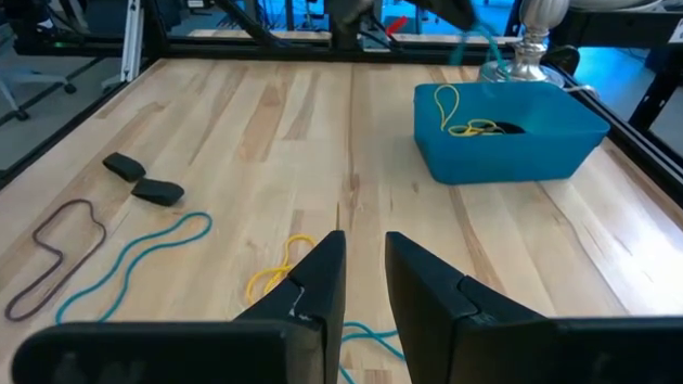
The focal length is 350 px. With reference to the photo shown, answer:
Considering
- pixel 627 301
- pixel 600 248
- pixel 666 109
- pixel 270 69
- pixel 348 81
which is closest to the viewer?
pixel 627 301

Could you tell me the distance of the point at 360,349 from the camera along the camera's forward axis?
9.80 inches

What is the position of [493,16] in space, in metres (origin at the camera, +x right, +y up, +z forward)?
(1.696, 1.951, 3.904)

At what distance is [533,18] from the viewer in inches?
19.23

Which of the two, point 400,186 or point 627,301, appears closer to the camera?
point 627,301

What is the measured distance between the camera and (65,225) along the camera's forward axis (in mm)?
336

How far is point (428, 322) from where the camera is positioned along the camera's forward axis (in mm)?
73

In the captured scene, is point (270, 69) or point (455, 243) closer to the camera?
point (455, 243)

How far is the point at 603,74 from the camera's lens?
253.1 centimetres

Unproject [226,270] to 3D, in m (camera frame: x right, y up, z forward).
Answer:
(-0.098, -0.067, 0.299)

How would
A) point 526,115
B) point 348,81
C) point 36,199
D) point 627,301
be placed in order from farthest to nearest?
point 348,81 → point 526,115 → point 36,199 → point 627,301

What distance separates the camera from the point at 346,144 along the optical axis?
1.481 ft

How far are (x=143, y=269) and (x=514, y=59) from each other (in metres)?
0.56

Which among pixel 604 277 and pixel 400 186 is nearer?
pixel 604 277

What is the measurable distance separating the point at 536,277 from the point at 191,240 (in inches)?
12.04

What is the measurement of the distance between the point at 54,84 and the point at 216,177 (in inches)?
116.52

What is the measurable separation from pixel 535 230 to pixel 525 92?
8.10 inches

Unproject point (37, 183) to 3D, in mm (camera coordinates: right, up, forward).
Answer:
(-334, 9, 382)

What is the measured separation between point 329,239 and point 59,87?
3.23 meters

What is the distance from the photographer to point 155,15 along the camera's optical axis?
0.63 m

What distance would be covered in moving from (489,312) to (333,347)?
1.19 inches

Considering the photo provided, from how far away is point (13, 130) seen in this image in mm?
2036

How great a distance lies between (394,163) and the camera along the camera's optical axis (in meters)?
0.42
